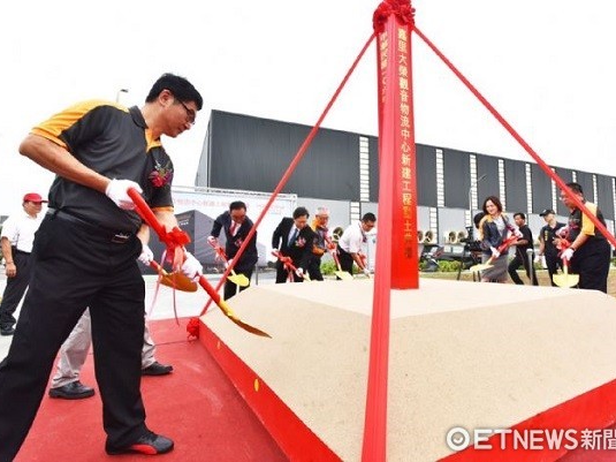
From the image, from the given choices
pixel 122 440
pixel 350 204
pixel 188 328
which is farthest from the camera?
pixel 350 204

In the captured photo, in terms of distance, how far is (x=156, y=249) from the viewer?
10.00 m

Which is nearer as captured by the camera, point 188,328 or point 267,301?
point 267,301

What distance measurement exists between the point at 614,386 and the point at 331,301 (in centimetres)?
131

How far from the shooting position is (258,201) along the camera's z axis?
10.7 m

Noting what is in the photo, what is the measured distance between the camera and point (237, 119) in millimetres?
17700

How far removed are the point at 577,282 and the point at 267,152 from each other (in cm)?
1609

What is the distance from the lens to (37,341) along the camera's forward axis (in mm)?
1256

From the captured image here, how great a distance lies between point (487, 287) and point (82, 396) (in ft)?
8.58

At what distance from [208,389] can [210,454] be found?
742 millimetres

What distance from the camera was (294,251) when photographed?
18.0 ft

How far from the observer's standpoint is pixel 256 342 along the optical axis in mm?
2129

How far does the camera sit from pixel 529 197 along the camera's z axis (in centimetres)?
2576

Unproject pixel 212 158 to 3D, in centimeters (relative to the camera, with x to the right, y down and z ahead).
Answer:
(-440, -334, 1688)

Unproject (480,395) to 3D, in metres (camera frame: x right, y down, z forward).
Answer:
(0.60, 0.57, 1.26)

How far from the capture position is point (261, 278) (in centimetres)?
1226

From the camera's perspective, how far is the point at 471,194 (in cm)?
2382

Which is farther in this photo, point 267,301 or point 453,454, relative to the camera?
point 267,301

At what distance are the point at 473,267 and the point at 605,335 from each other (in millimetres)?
2766

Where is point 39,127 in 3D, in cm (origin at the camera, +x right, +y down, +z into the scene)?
(-93, -36, 127)

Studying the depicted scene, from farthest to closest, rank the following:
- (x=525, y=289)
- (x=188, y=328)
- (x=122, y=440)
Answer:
(x=188, y=328)
(x=525, y=289)
(x=122, y=440)

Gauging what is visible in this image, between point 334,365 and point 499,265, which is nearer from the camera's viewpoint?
point 334,365

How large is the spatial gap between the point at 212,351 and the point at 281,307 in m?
0.89
